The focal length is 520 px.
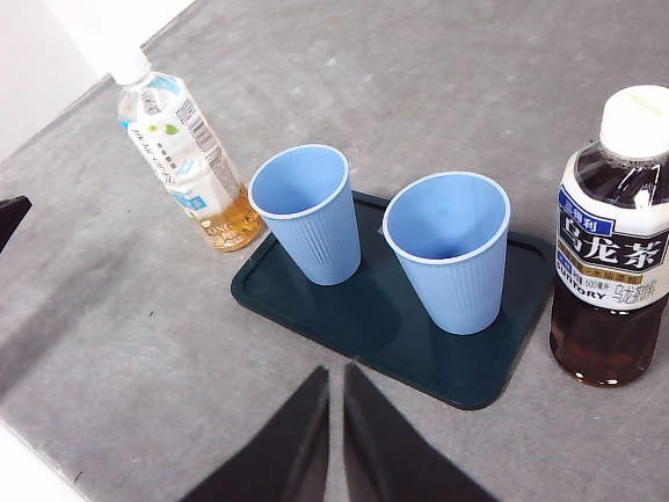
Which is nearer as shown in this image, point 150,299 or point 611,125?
point 611,125

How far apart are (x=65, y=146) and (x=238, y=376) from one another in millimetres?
527

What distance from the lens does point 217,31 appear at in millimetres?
869

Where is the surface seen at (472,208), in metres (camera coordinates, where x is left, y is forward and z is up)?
(-0.100, 0.381, 0.031)

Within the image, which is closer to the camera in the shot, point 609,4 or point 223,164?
point 223,164

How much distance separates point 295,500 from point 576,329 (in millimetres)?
288

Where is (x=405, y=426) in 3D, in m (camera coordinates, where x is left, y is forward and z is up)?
(-0.012, 0.091, -0.031)

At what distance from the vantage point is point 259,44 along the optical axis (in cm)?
80.1

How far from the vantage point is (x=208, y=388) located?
439 mm

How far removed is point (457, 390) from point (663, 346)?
143 millimetres

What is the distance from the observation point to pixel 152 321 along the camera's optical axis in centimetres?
50.5

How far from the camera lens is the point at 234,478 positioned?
0.075 metres

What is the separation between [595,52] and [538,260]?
29.0 cm

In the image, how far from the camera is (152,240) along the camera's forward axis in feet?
1.908

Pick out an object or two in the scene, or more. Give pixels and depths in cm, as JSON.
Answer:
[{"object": "dark tray", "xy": [394, 329], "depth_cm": 42.1}, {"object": "dark oolong tea bottle", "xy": [625, 245], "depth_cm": 24.6}, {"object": "pale jasmine oolong bottle", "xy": [183, 159], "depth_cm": 45.0}]

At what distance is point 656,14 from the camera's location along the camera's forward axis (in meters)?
0.583

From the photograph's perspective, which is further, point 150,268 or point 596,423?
point 150,268

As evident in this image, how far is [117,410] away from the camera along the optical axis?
17.76 inches
